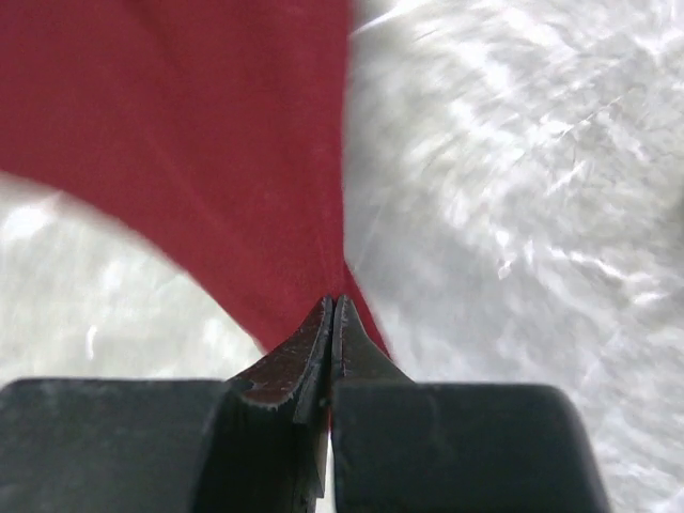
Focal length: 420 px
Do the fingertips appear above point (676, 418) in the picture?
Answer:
Yes.
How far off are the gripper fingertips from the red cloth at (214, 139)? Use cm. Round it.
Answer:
It's 13 centimeters.
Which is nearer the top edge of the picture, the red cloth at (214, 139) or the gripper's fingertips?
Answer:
The red cloth at (214, 139) is closer to the top edge than the gripper's fingertips.
